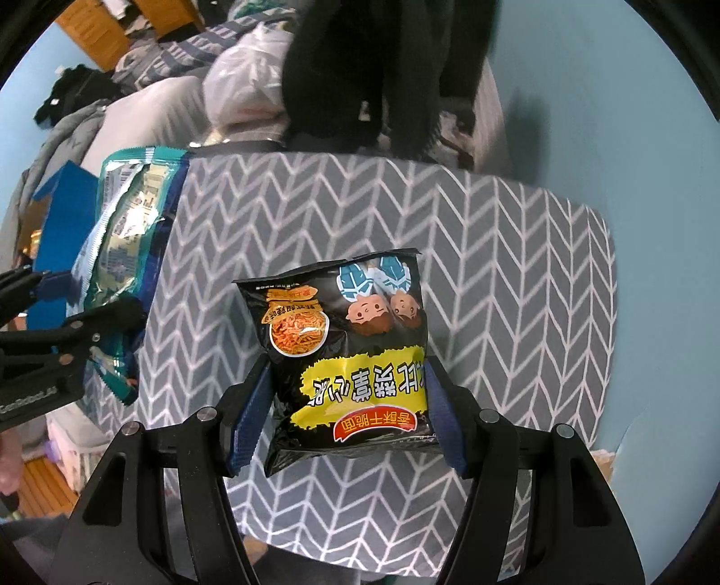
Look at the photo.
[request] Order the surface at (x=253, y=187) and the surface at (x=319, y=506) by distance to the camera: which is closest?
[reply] The surface at (x=319, y=506).
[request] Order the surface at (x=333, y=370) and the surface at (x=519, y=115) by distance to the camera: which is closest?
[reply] The surface at (x=333, y=370).
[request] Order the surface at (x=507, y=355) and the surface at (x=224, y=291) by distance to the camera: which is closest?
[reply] The surface at (x=507, y=355).
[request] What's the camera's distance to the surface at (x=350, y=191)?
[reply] Approx. 236mm.
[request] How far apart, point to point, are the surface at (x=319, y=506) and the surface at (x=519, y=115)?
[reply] Approx. 676mm.
